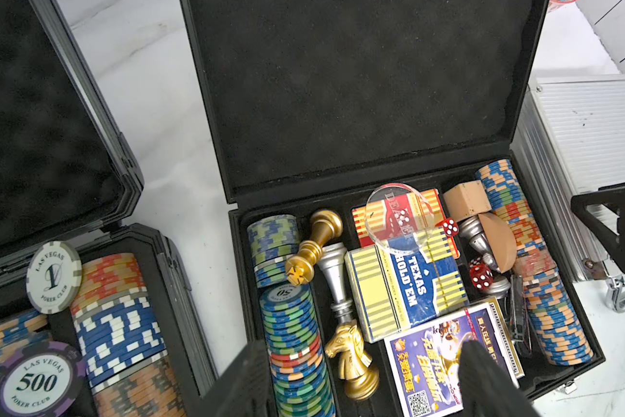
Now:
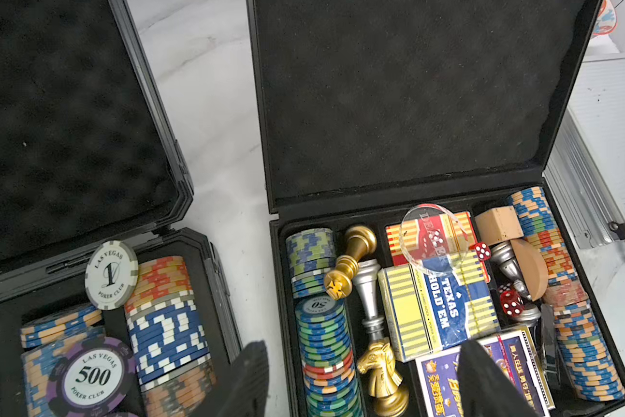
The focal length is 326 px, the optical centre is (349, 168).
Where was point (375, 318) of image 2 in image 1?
[343, 301]
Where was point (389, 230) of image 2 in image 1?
[355, 213]
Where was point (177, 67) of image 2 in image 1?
[126, 57]
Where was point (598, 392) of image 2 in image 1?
[567, 357]
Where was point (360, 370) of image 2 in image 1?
[329, 354]
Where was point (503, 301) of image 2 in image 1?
[472, 275]
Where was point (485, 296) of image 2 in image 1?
[453, 271]
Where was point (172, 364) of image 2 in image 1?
[122, 364]
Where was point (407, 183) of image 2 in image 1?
[371, 164]
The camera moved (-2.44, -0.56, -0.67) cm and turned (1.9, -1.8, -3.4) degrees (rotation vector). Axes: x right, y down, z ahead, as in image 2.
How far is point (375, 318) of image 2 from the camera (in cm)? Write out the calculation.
In image 1: (343, 301)
Lens distortion: small, but non-square pixels can throw off triangulation
Depth by eye ≈ 26.8 cm
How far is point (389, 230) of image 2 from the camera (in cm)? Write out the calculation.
In image 1: (355, 213)
Lens distortion: small
Corrected for the turn = (355, 213) rotated by (-1.9, 1.8, 3.4) degrees = (362, 225)
Disparity in x = 362 - 389 = -27 px
Pixels from centre = 362 - 349 = 13 px
Depth = (focal length · move right - pixels from centre · move ahead) / disparity = (326 · (-2.44) - 13 · (-0.67)) / (-27) = (-795.44 - (-8.71)) / (-27) = -786.73 / (-27) = 29.1 cm
